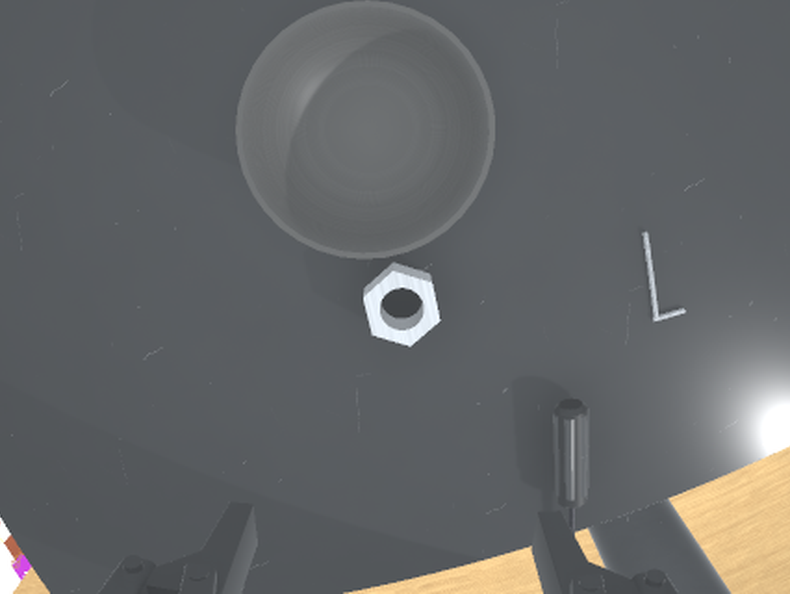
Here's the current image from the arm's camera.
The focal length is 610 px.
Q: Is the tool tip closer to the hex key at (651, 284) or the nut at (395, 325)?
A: the nut
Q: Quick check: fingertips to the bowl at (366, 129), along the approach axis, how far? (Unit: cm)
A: ~21.3 cm
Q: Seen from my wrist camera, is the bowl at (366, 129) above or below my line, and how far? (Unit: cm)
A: 9.3 cm up
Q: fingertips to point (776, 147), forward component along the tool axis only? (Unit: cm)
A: ~22.1 cm
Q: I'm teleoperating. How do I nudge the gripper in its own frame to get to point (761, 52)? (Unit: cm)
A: 22.4 cm right, 15.0 cm up and 22.2 cm forward
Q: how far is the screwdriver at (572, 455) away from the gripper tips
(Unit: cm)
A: ~24.3 cm
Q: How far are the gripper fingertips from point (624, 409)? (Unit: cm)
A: ~27.4 cm
